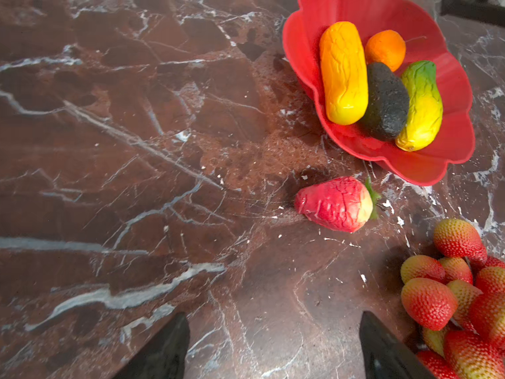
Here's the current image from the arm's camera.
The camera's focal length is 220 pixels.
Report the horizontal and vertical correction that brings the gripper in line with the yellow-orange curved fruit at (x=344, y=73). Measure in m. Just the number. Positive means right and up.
0.078, 0.092
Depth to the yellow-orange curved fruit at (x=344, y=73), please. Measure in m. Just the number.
0.237
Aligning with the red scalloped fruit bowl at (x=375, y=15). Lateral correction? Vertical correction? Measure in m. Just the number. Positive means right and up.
0.138, 0.156
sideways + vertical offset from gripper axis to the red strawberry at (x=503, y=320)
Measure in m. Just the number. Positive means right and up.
0.163, -0.055
